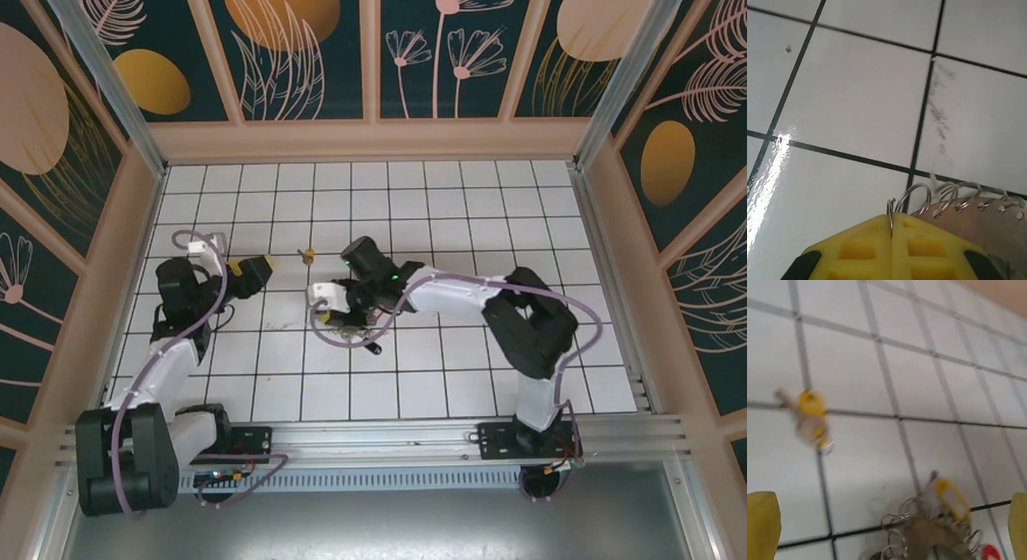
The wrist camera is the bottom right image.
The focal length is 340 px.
quick check: the single loose yellow key at (811, 414) left or right of the tool tip
left
How far ahead of the fingertips, along the approach axis, is the single loose yellow key at (811, 414)?
16.9 centimetres
